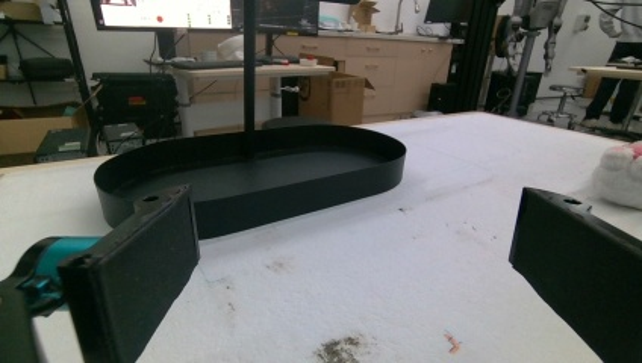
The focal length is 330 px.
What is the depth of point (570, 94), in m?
3.437
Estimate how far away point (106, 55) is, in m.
2.628
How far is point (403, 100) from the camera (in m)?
3.203
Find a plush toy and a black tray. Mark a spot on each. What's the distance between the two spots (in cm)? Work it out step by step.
Plush toy: at (618, 171), depth ~ 30.5 cm
Black tray: at (315, 167), depth ~ 37.1 cm
Difference across the image ~ 28.4 cm
Depth difference = 37.1 - 30.5 = 6.6 cm
Straight-line distance = sqrt(difference across the image**2 + depth difference**2) = sqrt(28.4**2 + 6.6**2) = 29.2 cm
